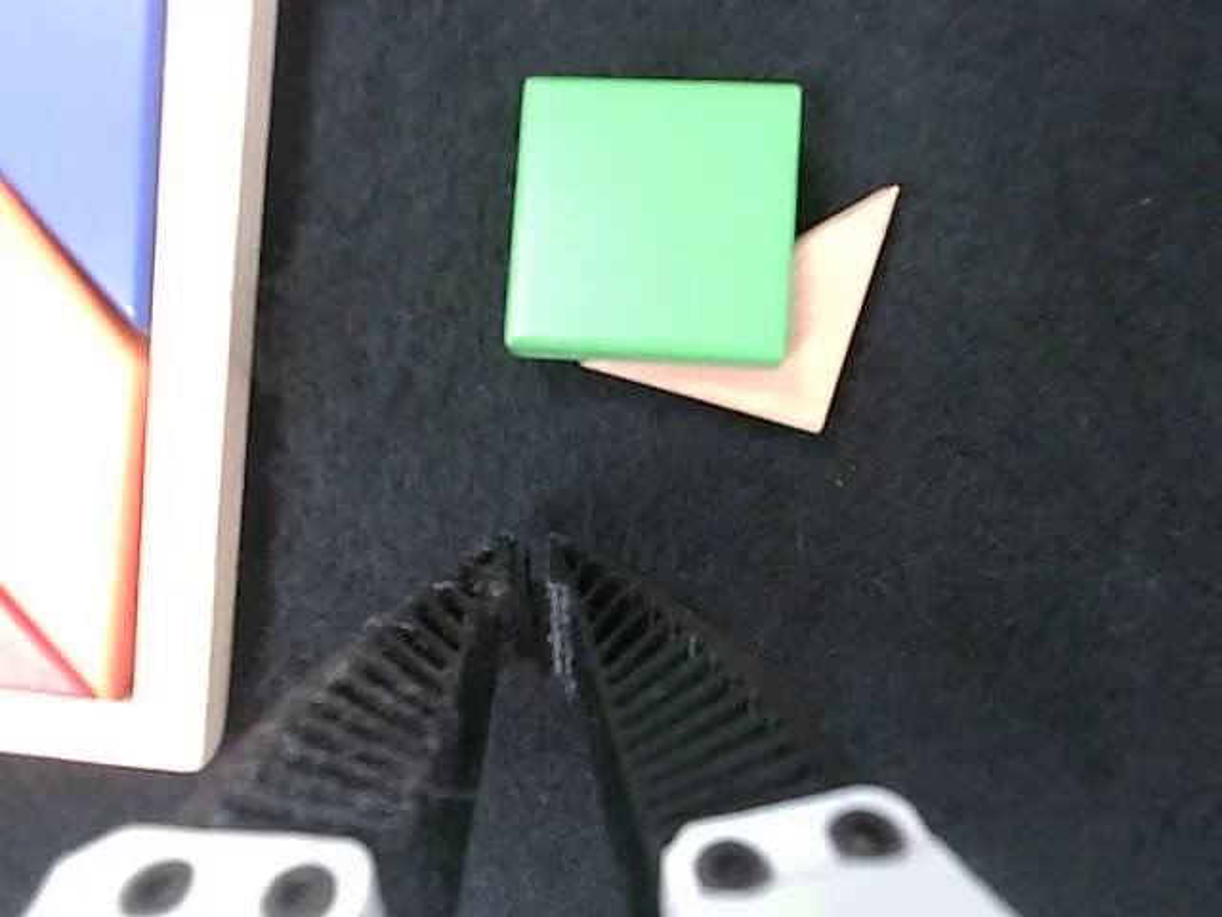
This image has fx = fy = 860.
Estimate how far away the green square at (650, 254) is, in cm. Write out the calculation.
Real size ≈ 3.4 cm
Endpoints: (646, 359), (659, 80)
Apparent size = sqrt((659 - 646)^2 + (359 - 80)^2) = 279 px
Distance from the camera = focal length * real size / apparent size = 860 * 3.4 / 279 = 10.5 cm
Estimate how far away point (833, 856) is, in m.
0.074
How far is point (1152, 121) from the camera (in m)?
0.123
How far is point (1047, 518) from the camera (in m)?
0.132
